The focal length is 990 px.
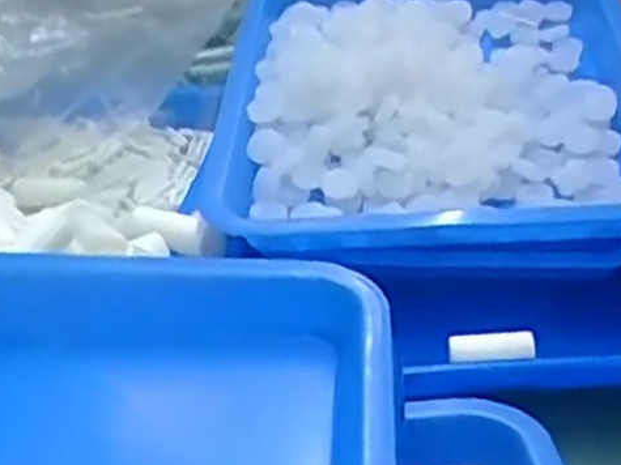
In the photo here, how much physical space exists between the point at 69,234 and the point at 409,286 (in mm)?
175

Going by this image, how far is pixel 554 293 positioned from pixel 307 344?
0.166 m

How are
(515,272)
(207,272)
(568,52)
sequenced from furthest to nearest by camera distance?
(568,52), (515,272), (207,272)

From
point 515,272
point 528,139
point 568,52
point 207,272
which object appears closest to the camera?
point 207,272

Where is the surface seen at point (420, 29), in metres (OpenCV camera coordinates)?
(0.071, -0.132, 0.642)

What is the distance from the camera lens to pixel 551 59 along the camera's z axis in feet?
2.152

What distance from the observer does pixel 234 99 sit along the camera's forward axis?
0.614m

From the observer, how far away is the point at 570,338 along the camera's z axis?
53.3 centimetres

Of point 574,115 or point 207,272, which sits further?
point 574,115

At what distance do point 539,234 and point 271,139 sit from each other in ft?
0.550

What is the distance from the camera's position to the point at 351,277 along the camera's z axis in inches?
16.43

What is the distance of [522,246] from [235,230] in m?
0.148

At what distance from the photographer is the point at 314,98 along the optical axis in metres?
0.586

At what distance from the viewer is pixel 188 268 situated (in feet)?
1.393

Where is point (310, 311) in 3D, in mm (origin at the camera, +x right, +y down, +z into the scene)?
(0, 33, 418)

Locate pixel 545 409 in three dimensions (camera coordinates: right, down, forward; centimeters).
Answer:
(10.9, 8.2, 44.9)

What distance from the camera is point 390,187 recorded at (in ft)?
1.781

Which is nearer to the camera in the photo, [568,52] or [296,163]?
[296,163]

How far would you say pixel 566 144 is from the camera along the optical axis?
57.0 cm

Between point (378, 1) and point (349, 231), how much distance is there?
0.232m

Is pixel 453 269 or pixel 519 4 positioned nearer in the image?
pixel 453 269

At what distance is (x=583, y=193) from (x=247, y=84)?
21.6 cm

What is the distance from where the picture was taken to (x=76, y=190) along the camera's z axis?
621mm
